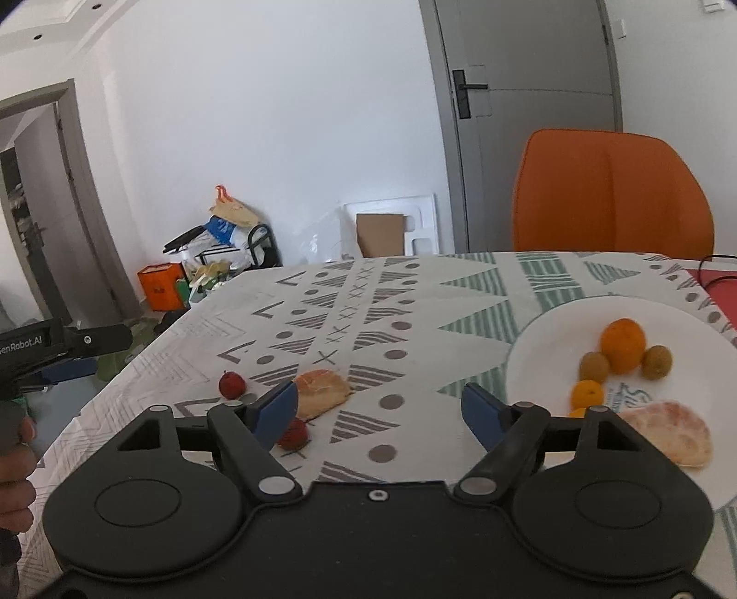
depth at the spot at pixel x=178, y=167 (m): 1.8
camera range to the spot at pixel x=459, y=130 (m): 1.4
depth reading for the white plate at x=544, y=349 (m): 0.2
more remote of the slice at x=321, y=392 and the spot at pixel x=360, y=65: spot at pixel x=360, y=65
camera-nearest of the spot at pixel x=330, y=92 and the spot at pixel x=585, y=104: spot at pixel x=585, y=104
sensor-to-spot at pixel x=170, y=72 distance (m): 1.4
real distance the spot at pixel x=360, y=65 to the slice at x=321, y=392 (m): 1.6
